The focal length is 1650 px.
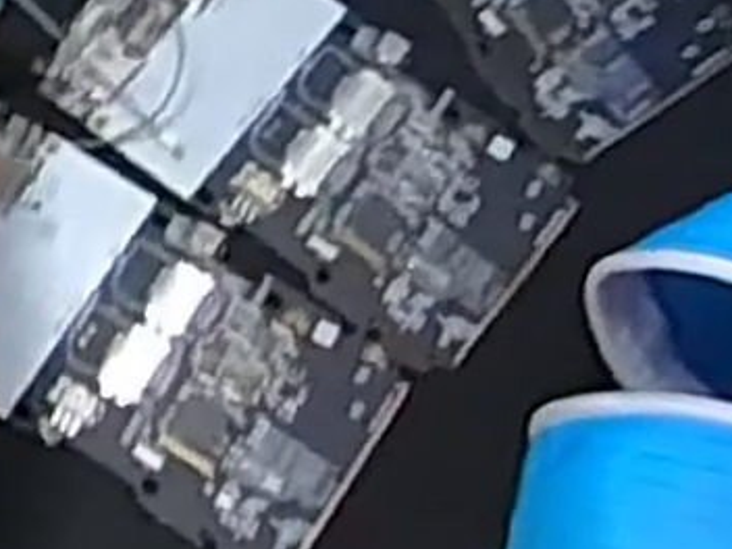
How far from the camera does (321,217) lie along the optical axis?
1.377 ft

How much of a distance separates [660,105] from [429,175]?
2.55 inches

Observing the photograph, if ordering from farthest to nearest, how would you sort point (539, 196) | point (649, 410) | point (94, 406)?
point (539, 196) → point (94, 406) → point (649, 410)

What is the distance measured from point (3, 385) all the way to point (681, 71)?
195 millimetres

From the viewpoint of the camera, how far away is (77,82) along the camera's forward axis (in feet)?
1.374

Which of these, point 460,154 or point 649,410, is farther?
point 460,154

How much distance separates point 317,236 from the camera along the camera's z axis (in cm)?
41.8

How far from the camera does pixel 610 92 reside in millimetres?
442

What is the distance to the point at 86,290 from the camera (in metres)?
0.403

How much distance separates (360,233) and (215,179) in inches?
1.54

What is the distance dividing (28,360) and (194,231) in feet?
0.174

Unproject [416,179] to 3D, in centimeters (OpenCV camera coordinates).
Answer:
(1.3, -2.4, 42.5)

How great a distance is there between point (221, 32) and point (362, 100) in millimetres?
41

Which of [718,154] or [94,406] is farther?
[718,154]

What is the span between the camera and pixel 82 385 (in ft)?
1.284

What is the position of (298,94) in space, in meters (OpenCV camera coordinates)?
(-0.018, -0.046, 0.428)

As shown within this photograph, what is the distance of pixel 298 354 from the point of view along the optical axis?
407 mm

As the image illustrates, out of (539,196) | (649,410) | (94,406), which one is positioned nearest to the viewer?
(649,410)

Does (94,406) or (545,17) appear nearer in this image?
(94,406)

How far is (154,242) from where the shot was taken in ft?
1.341

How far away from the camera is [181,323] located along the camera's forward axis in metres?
0.402

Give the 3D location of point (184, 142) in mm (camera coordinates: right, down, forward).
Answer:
(-46, -33, 414)

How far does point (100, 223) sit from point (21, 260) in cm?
2.2
